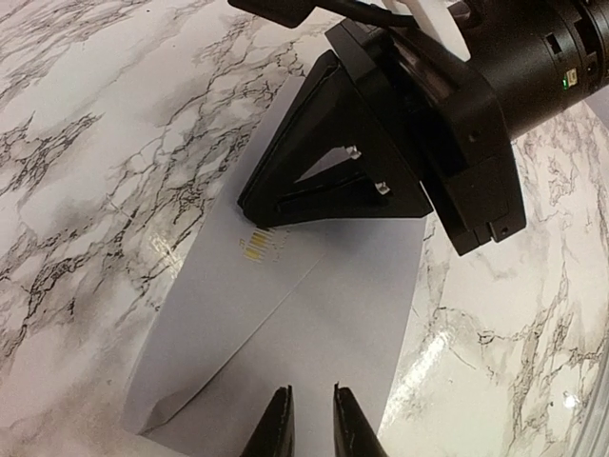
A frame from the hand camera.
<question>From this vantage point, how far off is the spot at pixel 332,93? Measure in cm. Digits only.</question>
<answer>9.5</answer>
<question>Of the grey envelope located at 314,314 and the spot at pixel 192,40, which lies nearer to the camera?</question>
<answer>grey envelope located at 314,314</answer>
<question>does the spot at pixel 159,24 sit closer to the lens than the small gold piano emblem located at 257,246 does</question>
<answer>No.</answer>
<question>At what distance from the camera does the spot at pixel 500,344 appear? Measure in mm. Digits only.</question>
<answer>159</answer>
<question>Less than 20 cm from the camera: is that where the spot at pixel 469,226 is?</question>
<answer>Yes.</answer>
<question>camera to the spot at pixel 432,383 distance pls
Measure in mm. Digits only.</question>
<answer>143</answer>
